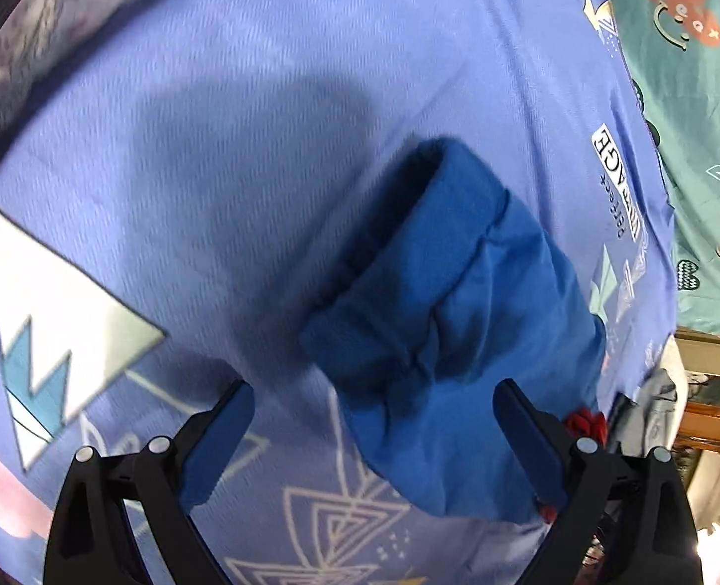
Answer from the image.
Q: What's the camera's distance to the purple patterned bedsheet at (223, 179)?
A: Around 10 centimeters.
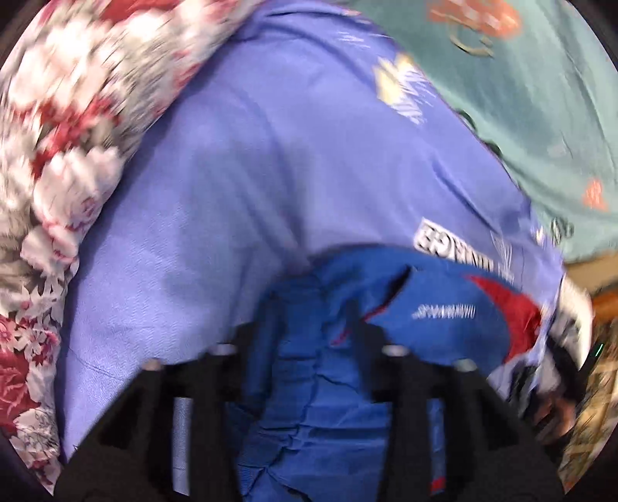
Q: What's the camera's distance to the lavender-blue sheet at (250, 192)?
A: Around 19 centimeters.
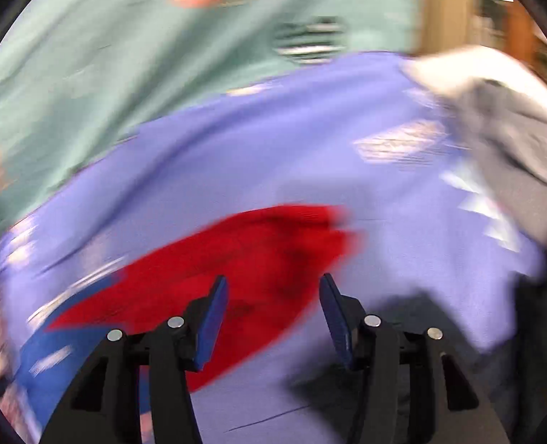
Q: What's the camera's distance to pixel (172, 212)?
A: Around 22 centimeters.
